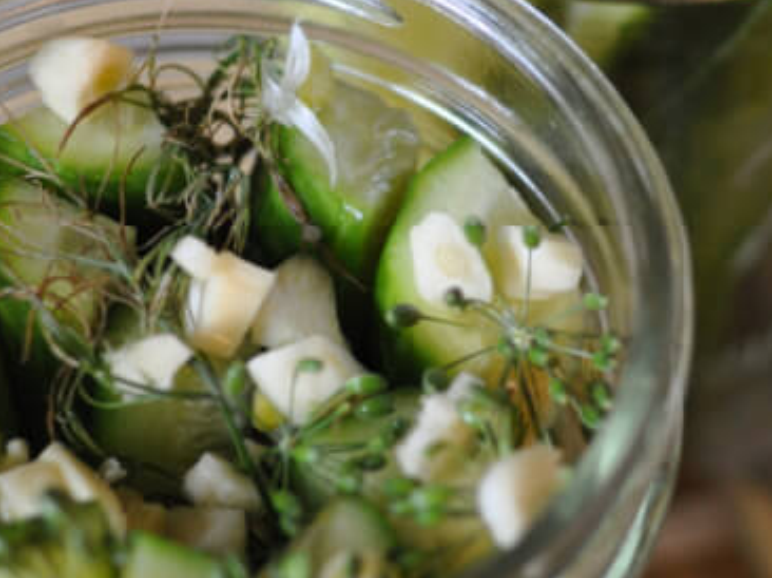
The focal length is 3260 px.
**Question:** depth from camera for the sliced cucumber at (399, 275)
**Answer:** Approximately 291 mm

